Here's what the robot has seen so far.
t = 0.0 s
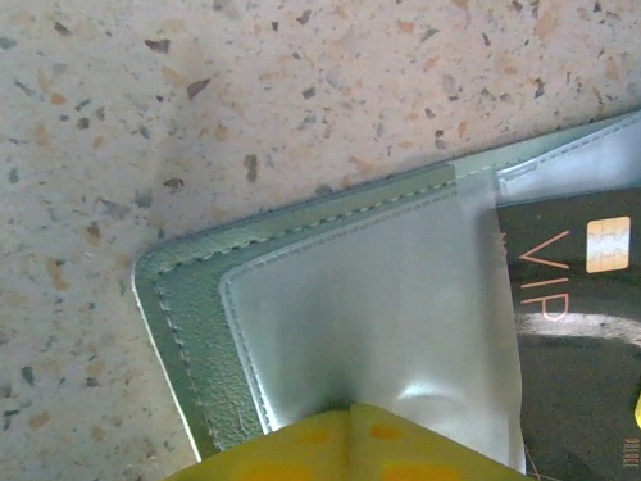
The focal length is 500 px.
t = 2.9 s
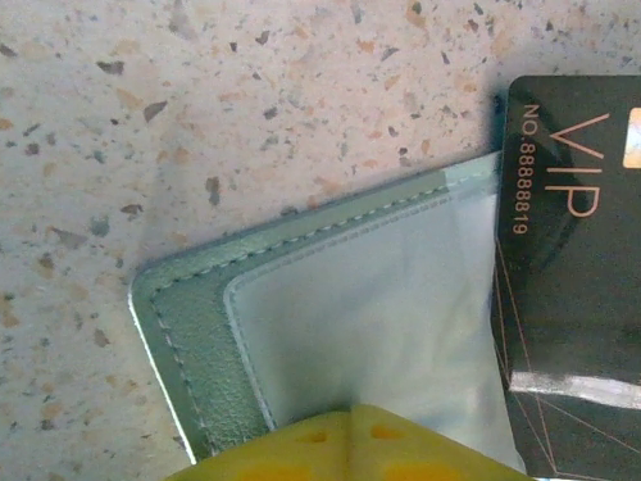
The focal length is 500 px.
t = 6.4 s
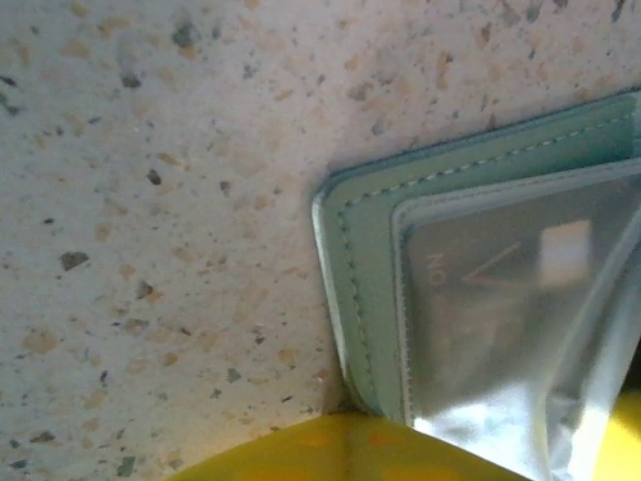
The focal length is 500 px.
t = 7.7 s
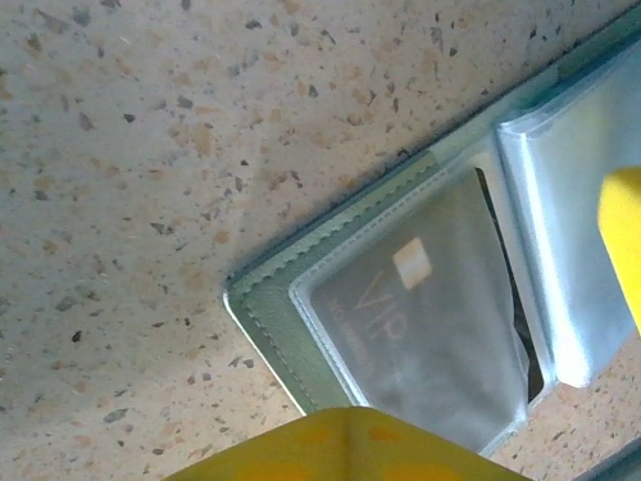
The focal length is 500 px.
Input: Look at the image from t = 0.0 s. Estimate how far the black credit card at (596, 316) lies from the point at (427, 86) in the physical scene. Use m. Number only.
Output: 0.059
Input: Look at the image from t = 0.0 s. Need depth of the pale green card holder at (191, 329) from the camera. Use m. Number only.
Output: 0.082
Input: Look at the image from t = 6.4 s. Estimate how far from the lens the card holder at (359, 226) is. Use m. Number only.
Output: 0.073
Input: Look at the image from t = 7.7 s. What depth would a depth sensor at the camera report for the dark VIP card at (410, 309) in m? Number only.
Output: 0.125
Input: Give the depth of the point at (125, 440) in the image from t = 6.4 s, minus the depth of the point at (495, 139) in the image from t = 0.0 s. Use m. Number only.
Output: -0.022
